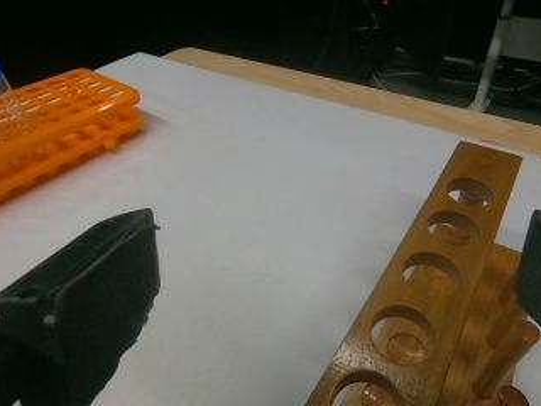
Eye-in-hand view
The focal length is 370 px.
<question>So which is further, the surface at [158, 188] or the wooden rack at [448, 235]?</question>
<answer>Depth comparison of the surface at [158, 188] and the wooden rack at [448, 235]: the farther is the surface at [158, 188].</answer>
<question>depth of the surface at [496, 46]</question>
<answer>Relative to the camera, the surface at [496, 46] sits at a depth of 136.8 cm.</answer>
<question>Could you estimate how far the surface at [300, 164] is from the camera?</question>
<answer>The surface at [300, 164] has a depth from the camera of 34.9 cm.</answer>
<question>I'd like the distance from the camera to the surface at [215, 24].</question>
<answer>The distance between the lens and the surface at [215, 24] is 160.7 cm.</answer>
<question>How much extra distance from the camera does the surface at [421, 22] have compared with the surface at [509, 384]?</question>
<answer>Along the optical axis, the surface at [421, 22] lies beyond the surface at [509, 384] by 146.2 cm.</answer>
